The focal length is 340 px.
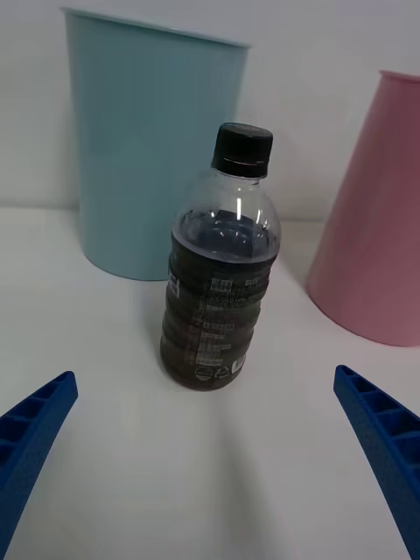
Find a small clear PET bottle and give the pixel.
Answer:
[220, 280]

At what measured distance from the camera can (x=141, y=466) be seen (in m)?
0.202

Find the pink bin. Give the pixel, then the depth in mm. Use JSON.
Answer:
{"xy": [372, 228], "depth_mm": 297}

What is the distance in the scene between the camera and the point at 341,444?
234mm

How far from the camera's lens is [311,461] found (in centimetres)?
22.0

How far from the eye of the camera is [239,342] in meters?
0.238

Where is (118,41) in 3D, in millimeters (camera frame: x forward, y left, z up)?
(241, 64, 170)

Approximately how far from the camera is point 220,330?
0.735 feet

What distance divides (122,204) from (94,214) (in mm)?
41

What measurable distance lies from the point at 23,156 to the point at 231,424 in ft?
1.324

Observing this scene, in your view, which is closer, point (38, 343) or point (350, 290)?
point (38, 343)

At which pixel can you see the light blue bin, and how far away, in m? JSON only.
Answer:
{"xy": [149, 150], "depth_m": 0.286}

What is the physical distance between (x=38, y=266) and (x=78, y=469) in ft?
0.767

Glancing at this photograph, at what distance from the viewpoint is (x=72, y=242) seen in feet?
1.344

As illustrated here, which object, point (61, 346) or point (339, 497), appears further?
point (61, 346)

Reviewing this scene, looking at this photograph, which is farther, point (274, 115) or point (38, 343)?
point (274, 115)

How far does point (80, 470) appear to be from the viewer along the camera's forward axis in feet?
0.641

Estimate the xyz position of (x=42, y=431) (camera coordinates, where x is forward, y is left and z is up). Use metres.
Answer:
(0.112, 0.055, -0.049)

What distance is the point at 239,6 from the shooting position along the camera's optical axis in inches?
14.62

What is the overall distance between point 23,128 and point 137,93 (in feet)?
0.749
